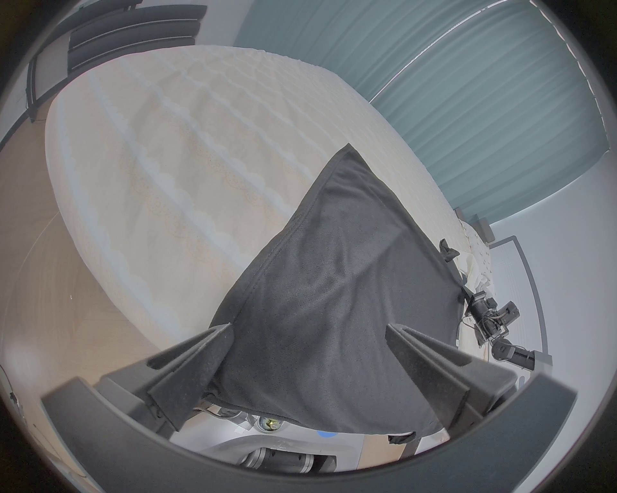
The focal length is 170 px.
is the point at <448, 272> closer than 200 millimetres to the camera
Nope
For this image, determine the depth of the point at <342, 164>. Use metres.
0.280 metres
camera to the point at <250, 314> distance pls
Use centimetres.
12.3 centimetres
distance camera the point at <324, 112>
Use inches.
14.0 inches
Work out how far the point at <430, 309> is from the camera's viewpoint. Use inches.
11.3 inches
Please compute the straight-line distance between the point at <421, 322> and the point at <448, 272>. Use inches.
11.6 inches
